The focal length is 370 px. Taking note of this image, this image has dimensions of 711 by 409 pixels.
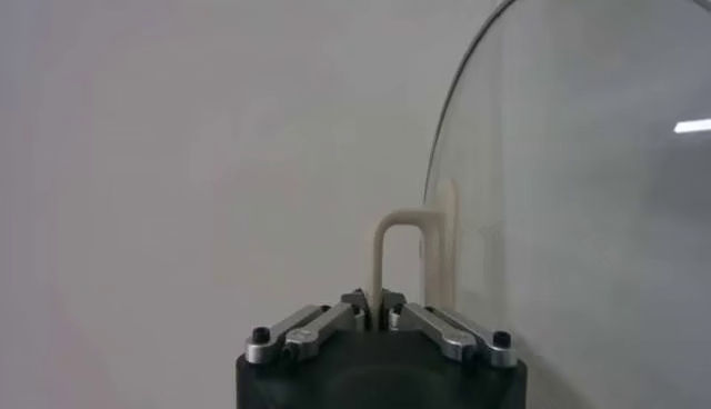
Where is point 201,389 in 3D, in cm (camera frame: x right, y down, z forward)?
(-25.7, 30.2, 59.9)

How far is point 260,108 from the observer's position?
0.539m

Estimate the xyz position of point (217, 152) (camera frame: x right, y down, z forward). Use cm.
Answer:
(-21.2, -8.0, 55.1)

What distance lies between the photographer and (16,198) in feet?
1.884

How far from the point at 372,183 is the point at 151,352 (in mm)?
456

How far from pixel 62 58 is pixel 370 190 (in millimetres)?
497

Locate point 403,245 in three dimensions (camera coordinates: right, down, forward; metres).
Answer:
(0.070, 0.058, 0.550)

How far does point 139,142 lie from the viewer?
0.555m

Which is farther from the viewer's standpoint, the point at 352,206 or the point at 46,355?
the point at 46,355

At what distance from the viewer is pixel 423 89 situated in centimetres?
52.2

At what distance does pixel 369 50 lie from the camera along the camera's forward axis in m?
0.520

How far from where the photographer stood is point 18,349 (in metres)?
0.606

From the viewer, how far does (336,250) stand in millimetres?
557

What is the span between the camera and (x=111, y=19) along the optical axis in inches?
20.85

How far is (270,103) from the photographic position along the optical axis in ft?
1.763

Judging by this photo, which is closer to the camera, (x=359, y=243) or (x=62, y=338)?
(x=359, y=243)

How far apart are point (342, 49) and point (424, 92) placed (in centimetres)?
13.3

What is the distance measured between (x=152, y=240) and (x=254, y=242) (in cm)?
16.5

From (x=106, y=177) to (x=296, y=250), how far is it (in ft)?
1.042

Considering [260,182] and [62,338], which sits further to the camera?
[62,338]

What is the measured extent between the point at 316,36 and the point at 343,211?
0.256m
